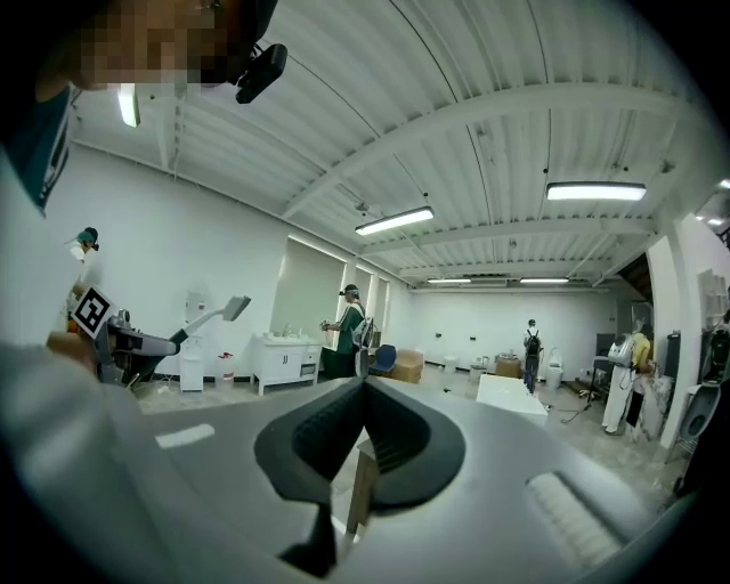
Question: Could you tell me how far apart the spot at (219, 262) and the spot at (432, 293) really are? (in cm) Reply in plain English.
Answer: Going straight from the spot at (219, 262) to the spot at (432, 293) covers 573 cm.

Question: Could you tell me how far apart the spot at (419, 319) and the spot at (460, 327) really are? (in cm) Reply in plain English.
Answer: Going straight from the spot at (419, 319) to the spot at (460, 327) covers 138 cm.

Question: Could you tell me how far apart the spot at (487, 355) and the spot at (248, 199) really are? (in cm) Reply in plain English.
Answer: Going straight from the spot at (487, 355) to the spot at (248, 199) covers 680 cm.

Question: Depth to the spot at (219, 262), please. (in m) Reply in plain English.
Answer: The range from the camera to the spot at (219, 262) is 2.11 m.

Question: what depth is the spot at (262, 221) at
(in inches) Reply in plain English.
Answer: Looking through the camera, the spot at (262, 221) is about 101 in away.

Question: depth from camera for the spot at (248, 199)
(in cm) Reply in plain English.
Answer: The spot at (248, 199) is at a depth of 214 cm.

